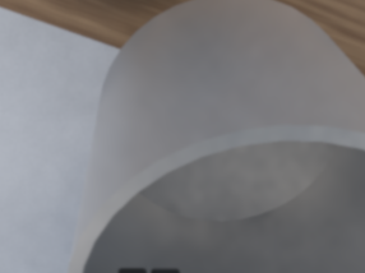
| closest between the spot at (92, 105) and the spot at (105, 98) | the spot at (105, 98) |
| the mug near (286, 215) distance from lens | 21.5 cm |
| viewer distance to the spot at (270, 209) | 22.2 cm |
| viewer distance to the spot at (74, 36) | 19.3 cm |
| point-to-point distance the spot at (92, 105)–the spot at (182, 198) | 4.8 cm |
